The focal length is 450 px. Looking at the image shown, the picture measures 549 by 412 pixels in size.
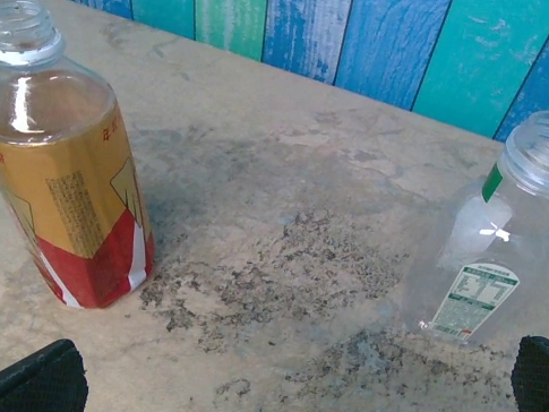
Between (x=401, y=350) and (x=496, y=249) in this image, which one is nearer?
(x=496, y=249)

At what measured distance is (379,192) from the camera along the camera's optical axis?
15.52 inches

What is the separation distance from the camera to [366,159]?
425mm

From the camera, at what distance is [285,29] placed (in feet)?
1.668

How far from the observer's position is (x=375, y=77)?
19.57 inches

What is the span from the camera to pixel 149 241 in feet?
0.990

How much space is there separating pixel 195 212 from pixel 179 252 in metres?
0.042

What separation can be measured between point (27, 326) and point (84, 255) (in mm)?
78

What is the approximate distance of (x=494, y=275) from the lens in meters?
0.237

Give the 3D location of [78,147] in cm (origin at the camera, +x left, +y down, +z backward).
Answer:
(9.1, -2.7, -21.0)

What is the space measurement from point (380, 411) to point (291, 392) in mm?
55

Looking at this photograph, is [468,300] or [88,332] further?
[88,332]

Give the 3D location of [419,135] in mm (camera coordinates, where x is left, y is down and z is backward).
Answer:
(-151, -74, -457)

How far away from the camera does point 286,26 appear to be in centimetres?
50.6

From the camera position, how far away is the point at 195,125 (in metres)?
0.438

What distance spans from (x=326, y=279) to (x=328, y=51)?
0.289 meters

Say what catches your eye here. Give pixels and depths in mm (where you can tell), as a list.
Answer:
- small white label [472,298]: 254 mm
- amber bottle [60,168]: 210 mm
- gold-and-red label [88,224]: 241 mm
- clear bottle [491,248]

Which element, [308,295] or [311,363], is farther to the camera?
[308,295]
